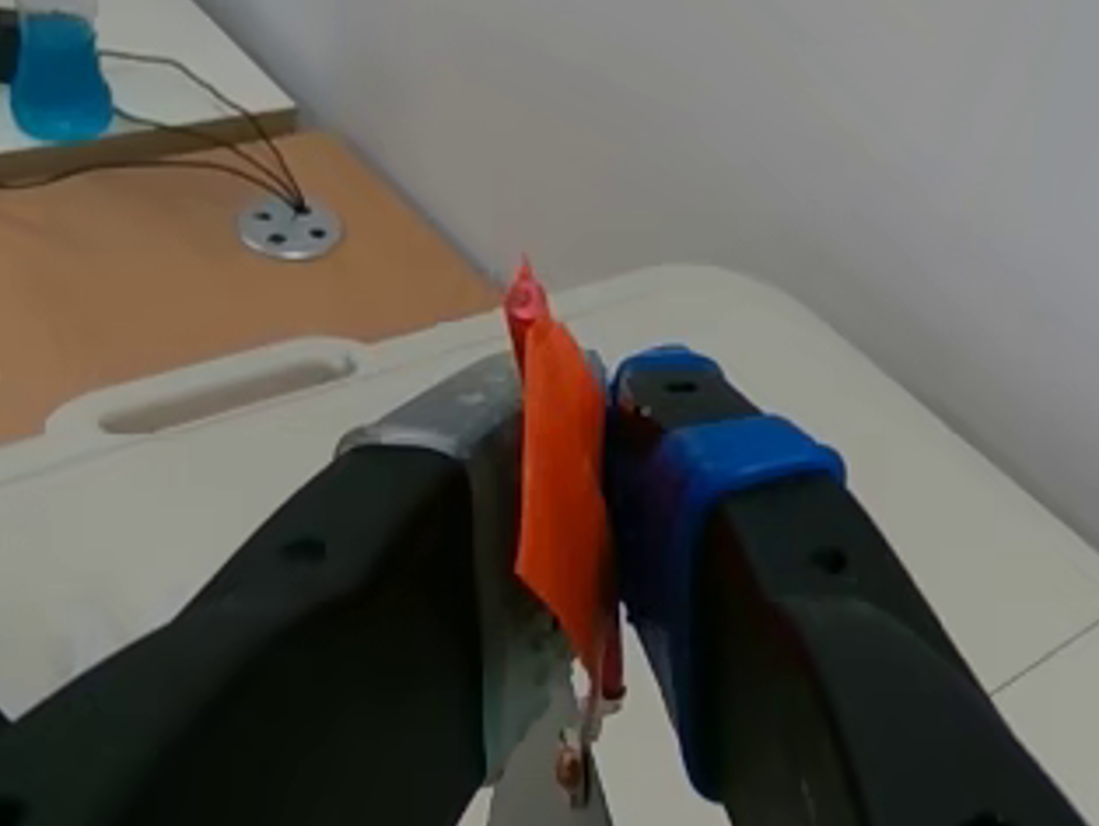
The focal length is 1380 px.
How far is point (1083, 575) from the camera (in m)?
0.583
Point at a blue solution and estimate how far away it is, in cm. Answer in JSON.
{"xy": [61, 96], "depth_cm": 98.6}
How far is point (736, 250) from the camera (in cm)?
80.7
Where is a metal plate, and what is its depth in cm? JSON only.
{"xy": [271, 229], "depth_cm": 98.2}
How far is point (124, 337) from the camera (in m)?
0.860
